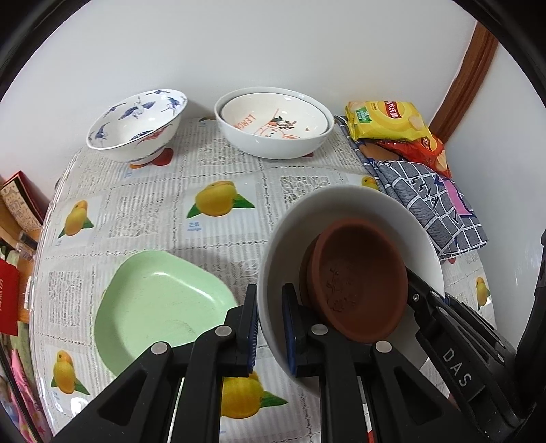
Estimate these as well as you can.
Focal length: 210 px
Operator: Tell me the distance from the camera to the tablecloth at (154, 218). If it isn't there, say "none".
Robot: 24.9 cm
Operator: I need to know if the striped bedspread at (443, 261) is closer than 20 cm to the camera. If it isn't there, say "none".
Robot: none
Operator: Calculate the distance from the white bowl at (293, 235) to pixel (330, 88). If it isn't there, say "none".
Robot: 42.3 cm
